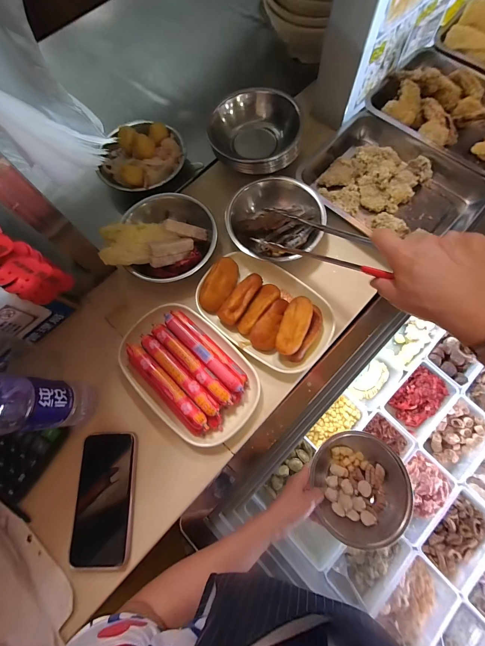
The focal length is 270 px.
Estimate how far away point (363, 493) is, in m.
0.405
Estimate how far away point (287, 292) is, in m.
0.384
